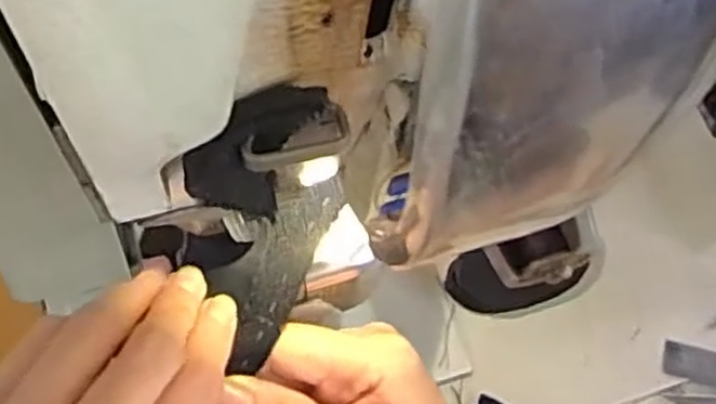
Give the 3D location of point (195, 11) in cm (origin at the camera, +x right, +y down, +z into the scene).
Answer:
(-2.0, -2.4, 9.8)

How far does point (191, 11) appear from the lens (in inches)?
3.86

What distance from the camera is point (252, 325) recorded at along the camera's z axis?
26.6 cm

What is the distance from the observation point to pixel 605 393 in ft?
1.507

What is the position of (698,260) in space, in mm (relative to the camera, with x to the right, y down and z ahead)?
(202, 34, 494)

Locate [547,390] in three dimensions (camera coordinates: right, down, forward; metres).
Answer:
(0.103, 0.102, 0.455)

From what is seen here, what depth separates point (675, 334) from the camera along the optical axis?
48.0 centimetres

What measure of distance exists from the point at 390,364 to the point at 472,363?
0.189 meters

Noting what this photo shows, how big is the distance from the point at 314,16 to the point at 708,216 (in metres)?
0.437

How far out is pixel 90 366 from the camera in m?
0.210

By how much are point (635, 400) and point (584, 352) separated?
3.6 centimetres

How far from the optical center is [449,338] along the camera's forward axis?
17.85 inches

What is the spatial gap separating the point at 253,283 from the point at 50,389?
78 millimetres

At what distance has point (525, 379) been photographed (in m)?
0.453

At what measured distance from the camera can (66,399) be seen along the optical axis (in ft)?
0.667

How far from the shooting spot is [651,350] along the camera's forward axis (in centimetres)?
47.2
